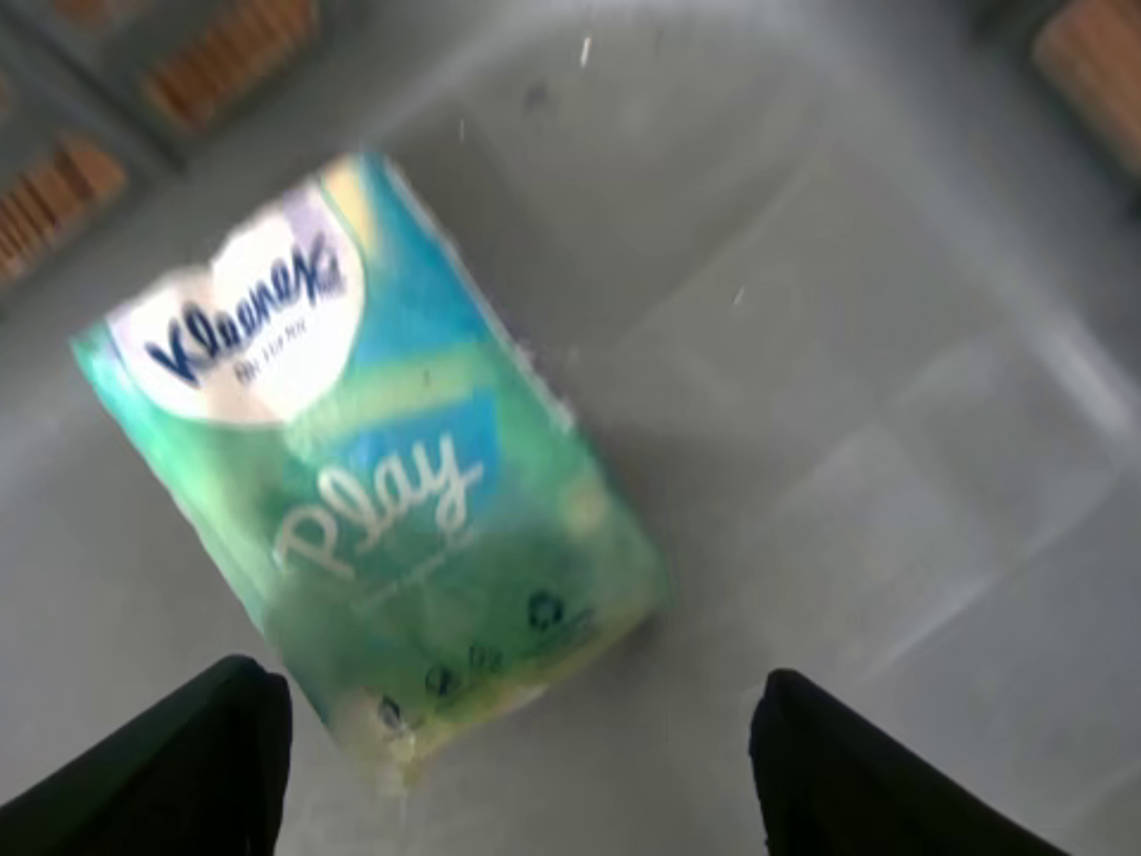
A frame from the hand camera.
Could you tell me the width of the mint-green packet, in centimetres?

4.8 cm

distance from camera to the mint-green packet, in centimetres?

9.9 cm

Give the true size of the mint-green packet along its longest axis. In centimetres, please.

7.2 cm

